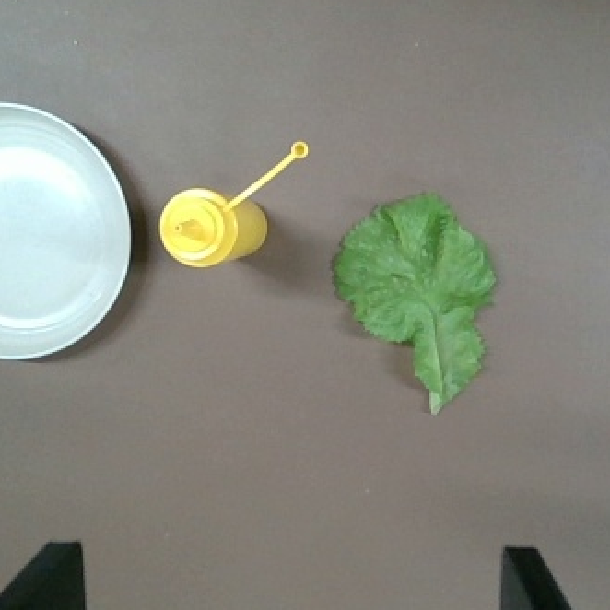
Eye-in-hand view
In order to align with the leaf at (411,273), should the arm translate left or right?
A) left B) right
B

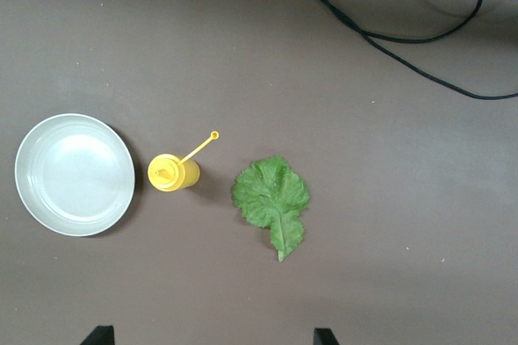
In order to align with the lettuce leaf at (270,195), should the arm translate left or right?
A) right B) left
A

